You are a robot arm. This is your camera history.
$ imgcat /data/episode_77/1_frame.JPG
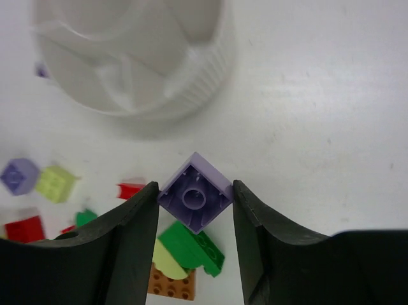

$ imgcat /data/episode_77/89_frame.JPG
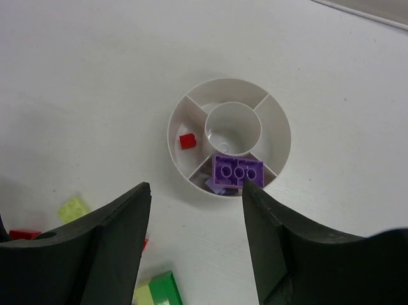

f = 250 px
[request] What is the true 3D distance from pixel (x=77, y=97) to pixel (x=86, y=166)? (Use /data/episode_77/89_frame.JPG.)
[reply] About 11.4 cm
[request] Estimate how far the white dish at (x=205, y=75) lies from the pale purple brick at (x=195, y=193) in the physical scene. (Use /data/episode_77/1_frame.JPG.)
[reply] About 8.6 cm
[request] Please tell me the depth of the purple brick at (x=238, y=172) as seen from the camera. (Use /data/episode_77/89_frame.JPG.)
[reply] About 27.7 cm
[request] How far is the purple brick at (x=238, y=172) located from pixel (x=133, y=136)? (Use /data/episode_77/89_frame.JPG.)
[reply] About 19.0 cm
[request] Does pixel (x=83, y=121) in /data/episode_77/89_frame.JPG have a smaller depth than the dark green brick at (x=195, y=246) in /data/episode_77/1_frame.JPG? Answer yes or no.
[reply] No
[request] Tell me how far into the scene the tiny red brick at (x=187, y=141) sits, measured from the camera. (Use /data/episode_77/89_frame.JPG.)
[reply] About 34.8 cm
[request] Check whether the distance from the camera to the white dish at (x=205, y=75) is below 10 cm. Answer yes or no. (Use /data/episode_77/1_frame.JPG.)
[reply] No
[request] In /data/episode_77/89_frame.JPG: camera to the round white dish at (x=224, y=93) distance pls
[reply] About 32.6 cm
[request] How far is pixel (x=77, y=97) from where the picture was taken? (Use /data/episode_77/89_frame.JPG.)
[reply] About 39.7 cm
